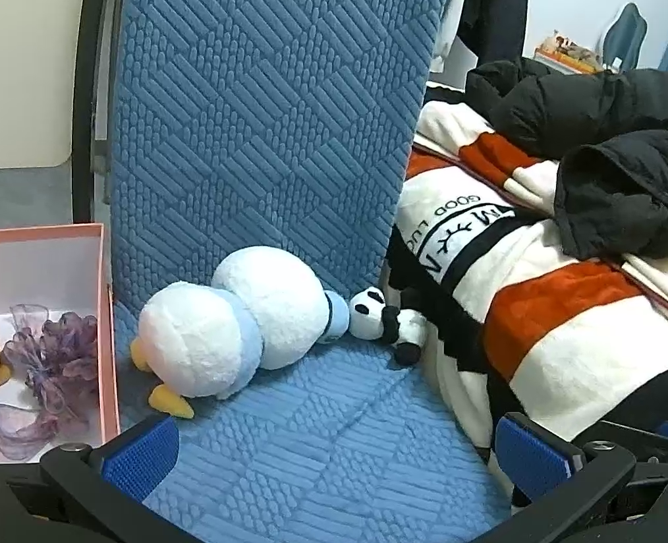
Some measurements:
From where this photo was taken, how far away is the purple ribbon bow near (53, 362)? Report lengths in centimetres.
The purple ribbon bow near (53, 362) sits about 44.6cm away.
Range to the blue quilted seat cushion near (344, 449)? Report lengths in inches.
I'd estimate 19.6in.
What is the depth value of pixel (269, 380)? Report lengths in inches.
I'd say 21.9in.
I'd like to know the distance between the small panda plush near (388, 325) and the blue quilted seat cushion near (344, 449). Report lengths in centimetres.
Close to 18.6cm.
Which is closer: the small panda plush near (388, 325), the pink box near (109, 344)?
The pink box is nearer.
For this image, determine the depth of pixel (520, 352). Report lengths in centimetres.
The depth is 50.6cm.
